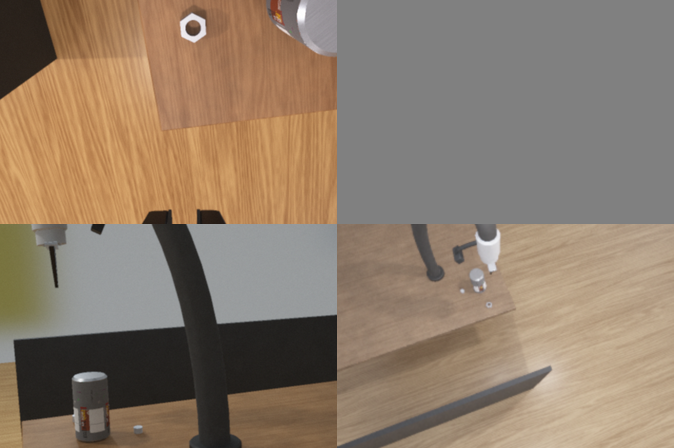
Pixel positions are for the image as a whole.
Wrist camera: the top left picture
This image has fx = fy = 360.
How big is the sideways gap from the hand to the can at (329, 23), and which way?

right 104 mm

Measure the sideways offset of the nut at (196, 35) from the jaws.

right 6 mm

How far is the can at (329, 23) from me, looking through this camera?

265 mm

